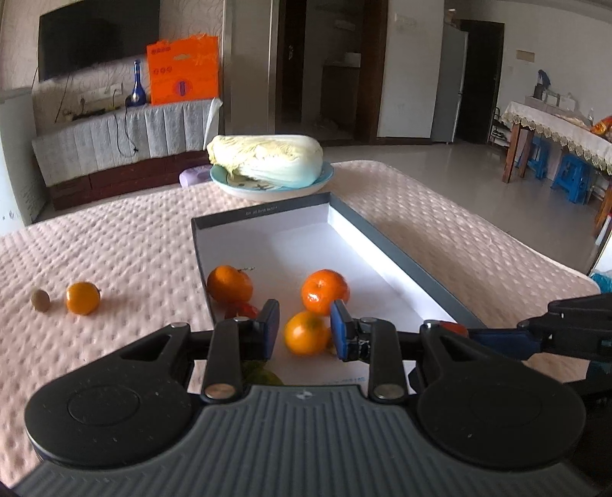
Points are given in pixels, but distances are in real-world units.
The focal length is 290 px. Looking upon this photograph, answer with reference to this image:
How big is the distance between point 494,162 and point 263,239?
137.28 inches

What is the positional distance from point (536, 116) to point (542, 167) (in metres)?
1.281

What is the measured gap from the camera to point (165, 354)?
7.3 cm

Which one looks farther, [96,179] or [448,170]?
[448,170]

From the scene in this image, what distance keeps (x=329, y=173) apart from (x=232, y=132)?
5.719 feet

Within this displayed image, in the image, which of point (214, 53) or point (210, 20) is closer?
point (214, 53)

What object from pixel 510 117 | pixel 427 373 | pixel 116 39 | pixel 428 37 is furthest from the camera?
pixel 428 37

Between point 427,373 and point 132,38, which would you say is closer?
point 427,373

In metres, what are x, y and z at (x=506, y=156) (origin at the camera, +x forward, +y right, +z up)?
(3.066, 2.726, 1.136)

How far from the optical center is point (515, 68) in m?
2.625

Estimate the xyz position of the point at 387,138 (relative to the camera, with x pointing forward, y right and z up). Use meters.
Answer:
(2.635, 0.809, 1.012)

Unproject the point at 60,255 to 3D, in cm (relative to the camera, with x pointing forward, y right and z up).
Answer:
(28.4, -33.7, -2.1)

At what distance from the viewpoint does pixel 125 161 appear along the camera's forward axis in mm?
1380

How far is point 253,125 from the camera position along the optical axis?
2.008 metres

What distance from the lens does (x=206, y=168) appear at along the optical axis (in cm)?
156.5

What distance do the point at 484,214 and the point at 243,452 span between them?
198.8 cm

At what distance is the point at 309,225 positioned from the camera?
36.2 cm

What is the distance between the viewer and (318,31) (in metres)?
2.783

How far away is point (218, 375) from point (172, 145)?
1709 mm

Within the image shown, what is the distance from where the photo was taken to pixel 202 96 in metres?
1.412

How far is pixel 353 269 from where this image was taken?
29.6 cm

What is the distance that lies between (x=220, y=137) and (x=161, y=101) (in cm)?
127.3

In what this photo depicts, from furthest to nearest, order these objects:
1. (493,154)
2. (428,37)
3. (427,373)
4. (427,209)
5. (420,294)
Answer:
1. (493,154)
2. (428,37)
3. (427,209)
4. (420,294)
5. (427,373)
